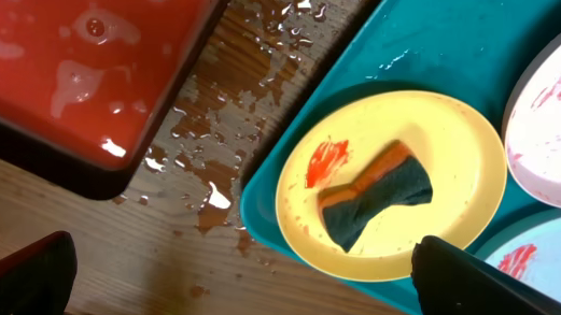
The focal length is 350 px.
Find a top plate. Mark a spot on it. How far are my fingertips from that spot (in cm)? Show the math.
Where the fingertips would meet: pixel (242, 251), depth ≈ 9.5 cm
Top plate: pixel (449, 135), depth ≈ 28.2 cm
Ahead = object depth - fingertip depth = 28.2 - 9.5 = 18.7 cm
Right of the fingertips ≈ 16.6 cm
Down from the fingertips ≈ -2.7 cm
Total distance = √(ahead² + right² + down²) = √(18.7² + 16.6² + (-2.7)²) = 25.2 cm
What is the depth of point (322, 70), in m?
0.265
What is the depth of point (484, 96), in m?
0.271
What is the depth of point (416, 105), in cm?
27.0
